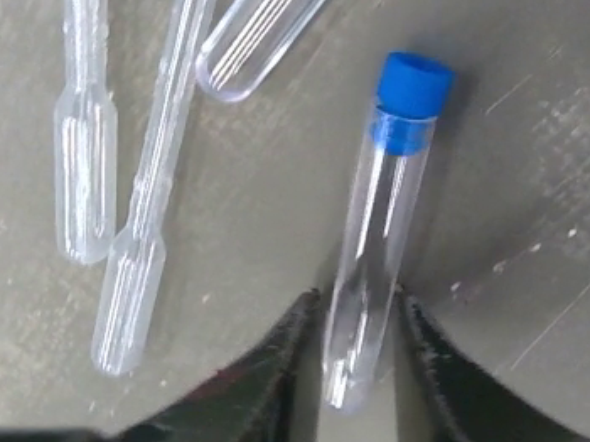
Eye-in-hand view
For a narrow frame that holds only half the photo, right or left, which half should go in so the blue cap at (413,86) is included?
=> Right.
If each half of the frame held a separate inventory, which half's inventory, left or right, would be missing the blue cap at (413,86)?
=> Left.
